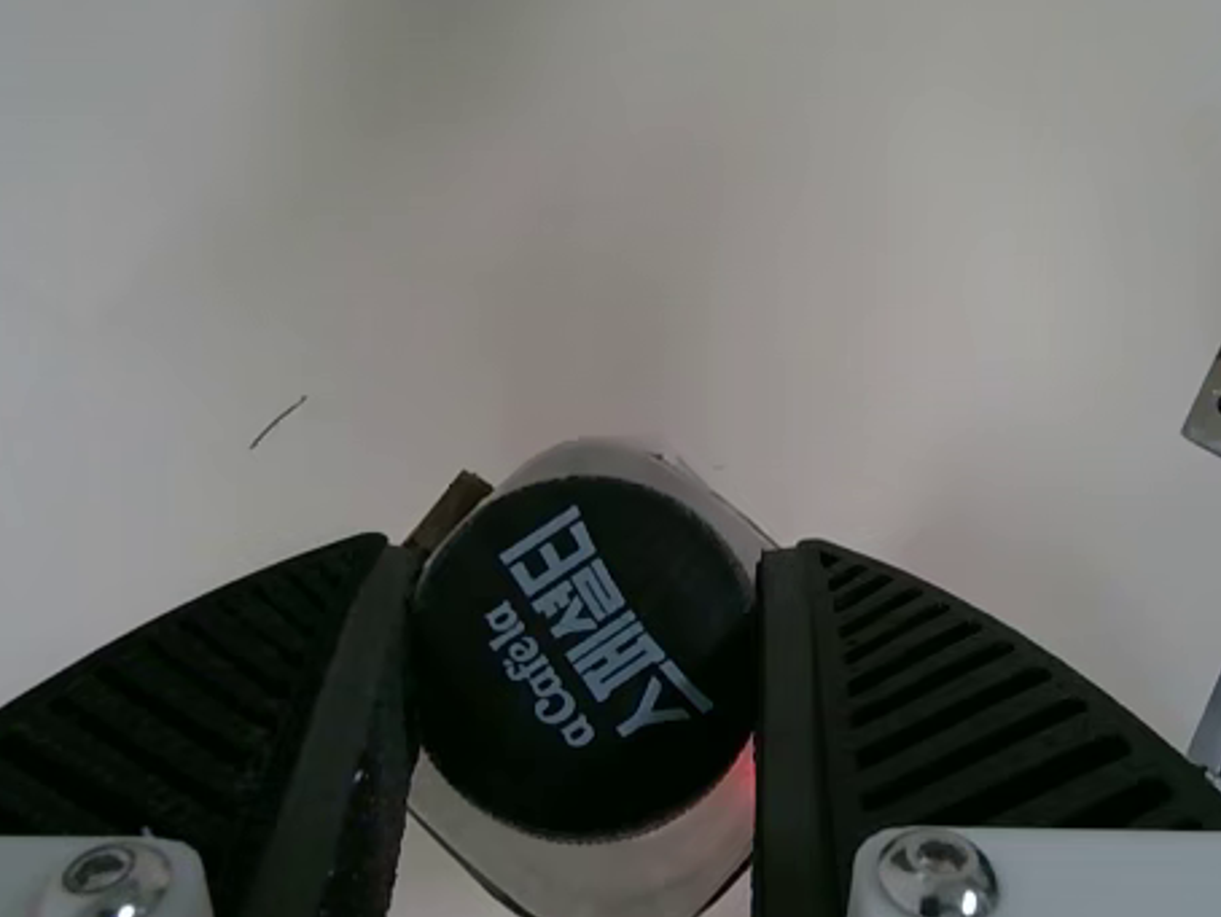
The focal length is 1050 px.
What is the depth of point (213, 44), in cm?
36.4
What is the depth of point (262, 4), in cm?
37.0
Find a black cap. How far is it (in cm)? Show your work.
Location: (584, 617)
Opposite edges: (579, 477), (591, 837)
Size in the image = sqrt((591 - 579)^2 + (837 - 477)^2) = 360 px
True size ≈ 4.0 cm
Distance from the camera = focal length * true size / size in the image = 1050 * 4.0 / 360 = 11.7 cm
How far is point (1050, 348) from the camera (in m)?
0.337
